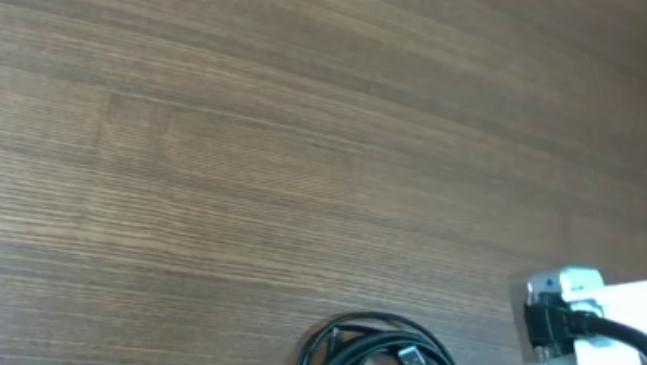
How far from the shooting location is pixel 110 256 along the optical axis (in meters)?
0.300

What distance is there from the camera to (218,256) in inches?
13.03

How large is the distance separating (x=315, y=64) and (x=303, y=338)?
19.7 cm

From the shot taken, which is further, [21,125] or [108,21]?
[108,21]

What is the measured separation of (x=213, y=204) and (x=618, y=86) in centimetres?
45.2

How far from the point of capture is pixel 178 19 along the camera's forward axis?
371 mm

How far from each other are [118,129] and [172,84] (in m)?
0.048

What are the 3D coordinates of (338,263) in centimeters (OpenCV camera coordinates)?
(0.8, 5.3, 36.9)

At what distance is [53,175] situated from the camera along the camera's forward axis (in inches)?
11.76

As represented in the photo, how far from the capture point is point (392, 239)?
1.302ft

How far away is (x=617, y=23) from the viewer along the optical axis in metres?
0.627

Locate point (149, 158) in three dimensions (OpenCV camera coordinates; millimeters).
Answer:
(-106, -15, 329)

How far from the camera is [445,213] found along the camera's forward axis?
42.8 centimetres

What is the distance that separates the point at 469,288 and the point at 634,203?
22.5 cm

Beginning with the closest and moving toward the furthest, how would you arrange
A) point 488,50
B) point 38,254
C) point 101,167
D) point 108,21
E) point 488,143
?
1. point 38,254
2. point 101,167
3. point 108,21
4. point 488,143
5. point 488,50

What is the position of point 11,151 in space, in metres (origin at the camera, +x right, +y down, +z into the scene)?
(-0.174, -0.017, 0.292)

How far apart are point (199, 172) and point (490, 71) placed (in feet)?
0.947

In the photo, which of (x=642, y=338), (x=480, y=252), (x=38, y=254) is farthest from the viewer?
(x=480, y=252)

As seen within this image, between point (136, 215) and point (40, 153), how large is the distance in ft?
0.210

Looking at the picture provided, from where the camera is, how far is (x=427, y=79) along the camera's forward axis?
0.464 m

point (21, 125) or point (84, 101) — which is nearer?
point (21, 125)

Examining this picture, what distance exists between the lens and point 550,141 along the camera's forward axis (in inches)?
20.17
